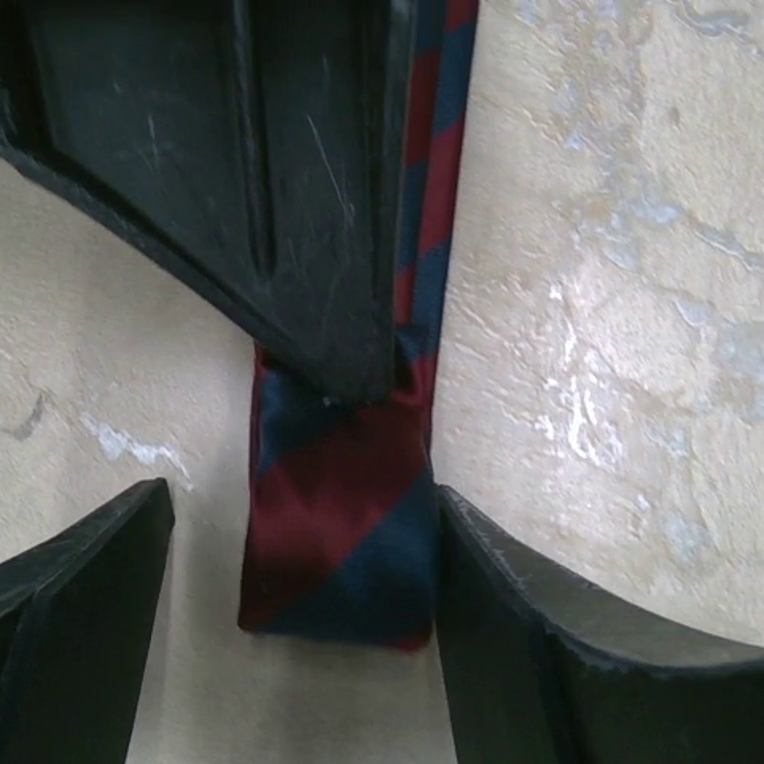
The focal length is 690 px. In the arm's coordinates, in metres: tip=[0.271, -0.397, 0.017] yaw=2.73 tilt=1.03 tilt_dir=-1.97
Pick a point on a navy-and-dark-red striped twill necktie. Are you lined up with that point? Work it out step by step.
Navy-and-dark-red striped twill necktie: at (341, 541)
Spot straight below the gripper: (294, 498)
Offset right in the picture ~ 0.010 m
Offset up in the picture ~ -0.009 m
Picture right, in the arm's axes = (cos(yaw), sin(yaw)) = (cos(2.73), sin(2.73)) = (-0.916, 0.400)
Picture up, in the arm's axes = (-sin(yaw), cos(yaw)) = (-0.400, -0.916)
Move = offset right * picture right + offset up * picture up = 0.010 * (-0.916, 0.400) + (-0.009) * (-0.400, -0.916) = (-0.006, 0.012) m
New position = tip + move = (0.271, -0.397) + (-0.006, 0.012) = (0.265, -0.385) m
Distance to move = sqrt((-0.006)**2 + 0.012**2) = 0.013 m
Lined up (within 0.02 m)? 0.013 < 0.02, so yes
